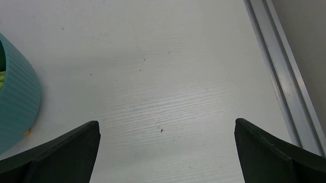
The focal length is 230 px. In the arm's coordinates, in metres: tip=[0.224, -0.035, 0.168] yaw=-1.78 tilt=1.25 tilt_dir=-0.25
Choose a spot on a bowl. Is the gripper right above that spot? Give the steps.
Bowl: at (17, 99)
Where the gripper would land: (159, 153)
Gap right in the image ≈ -0.137 m
Gap up in the image ≈ 0.040 m
Image right, in the arm's axes = (cos(yaw), sin(yaw)) = (cos(-1.78), sin(-1.78)) = (-0.208, -0.978)
Image up, in the arm's axes = (-sin(yaw), cos(yaw)) = (0.978, -0.208)
Move = gap right · image right + gap up · image up = -0.137 · (-0.208, -0.978) + 0.040 · (0.978, -0.208) = (0.068, 0.126) m
Goal = tip + move = (0.224, -0.035) + (0.068, 0.126) = (0.292, 0.091) m
Length of the move = √(0.068² + 0.126²) = 0.143 m
Lined up (within 0.02 m)? 0.143 ≥ 0.02, so no
